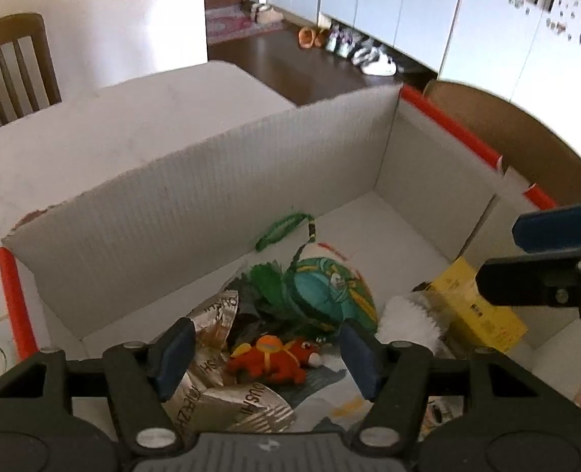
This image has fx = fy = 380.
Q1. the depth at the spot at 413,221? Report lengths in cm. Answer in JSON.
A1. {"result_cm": 31.1}

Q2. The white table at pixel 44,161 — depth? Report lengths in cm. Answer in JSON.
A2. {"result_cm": 34.1}

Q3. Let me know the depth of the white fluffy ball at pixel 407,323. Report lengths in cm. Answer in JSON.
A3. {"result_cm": 23.0}

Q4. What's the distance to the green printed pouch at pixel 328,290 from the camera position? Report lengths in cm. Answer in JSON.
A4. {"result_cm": 20.2}

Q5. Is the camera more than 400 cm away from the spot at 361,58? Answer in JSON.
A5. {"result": false}

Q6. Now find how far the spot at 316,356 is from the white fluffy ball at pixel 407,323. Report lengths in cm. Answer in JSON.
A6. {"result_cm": 6.7}

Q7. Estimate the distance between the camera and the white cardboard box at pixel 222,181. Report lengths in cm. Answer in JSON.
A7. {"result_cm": 22.2}

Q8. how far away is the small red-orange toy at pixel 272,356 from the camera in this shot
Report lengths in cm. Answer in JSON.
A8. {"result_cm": 19.3}

